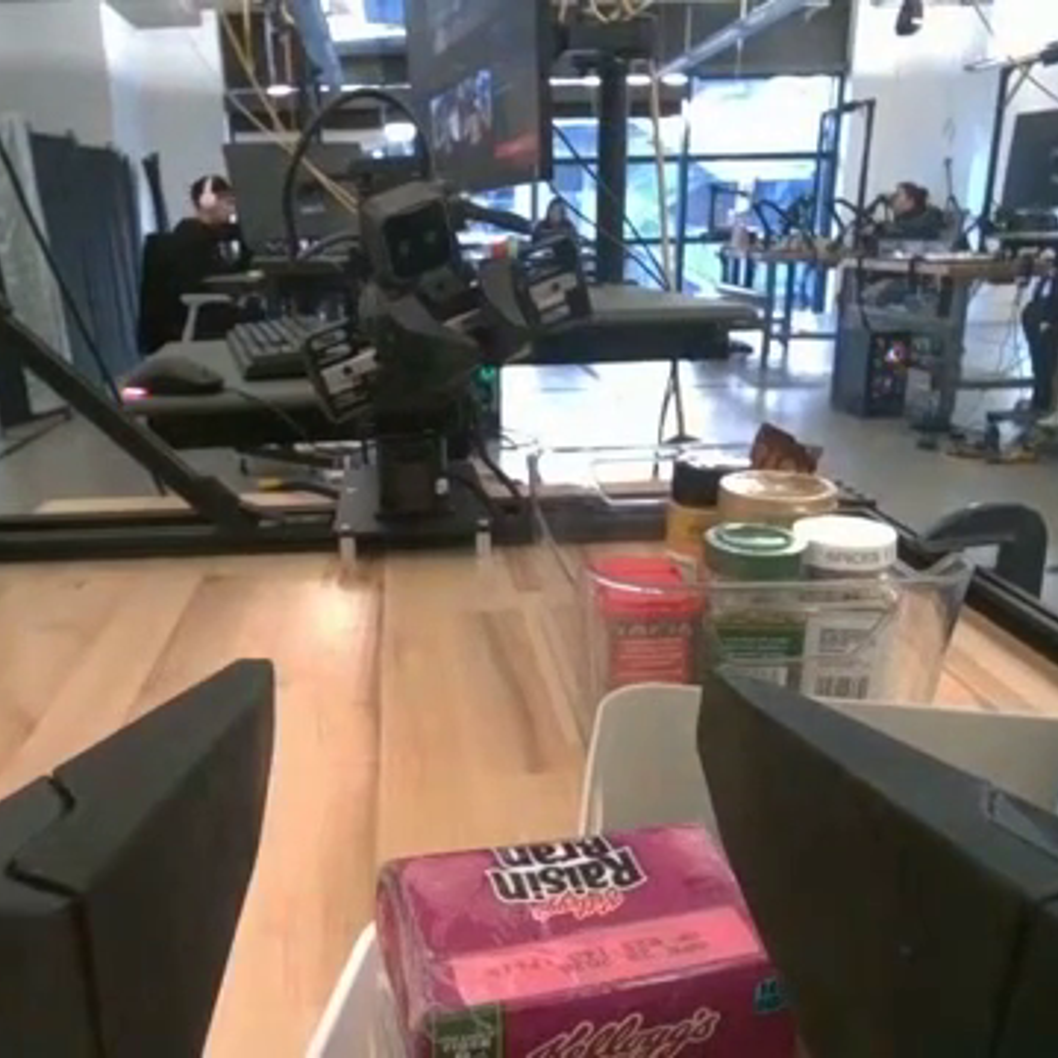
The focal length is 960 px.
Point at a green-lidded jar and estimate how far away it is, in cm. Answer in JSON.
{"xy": [753, 553], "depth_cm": 40.5}
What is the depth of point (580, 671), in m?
0.51
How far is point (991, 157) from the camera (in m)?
4.22
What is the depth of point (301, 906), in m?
0.37
